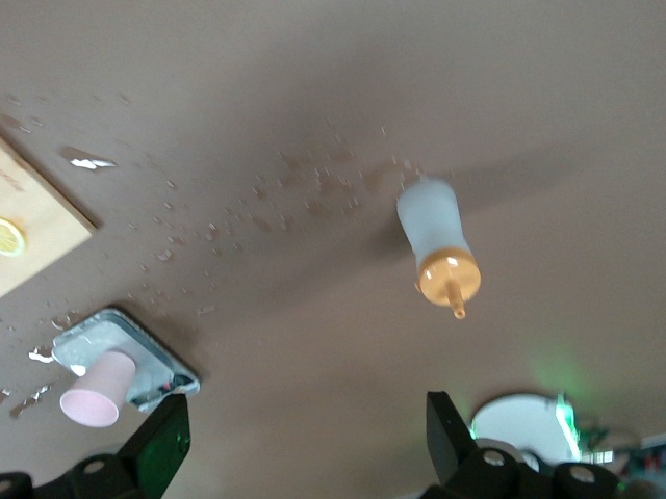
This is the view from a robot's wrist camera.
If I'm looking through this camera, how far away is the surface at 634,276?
53.0 centimetres
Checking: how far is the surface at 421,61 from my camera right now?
40.4 centimetres
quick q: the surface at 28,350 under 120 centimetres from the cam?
yes
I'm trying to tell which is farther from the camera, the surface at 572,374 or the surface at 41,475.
the surface at 41,475
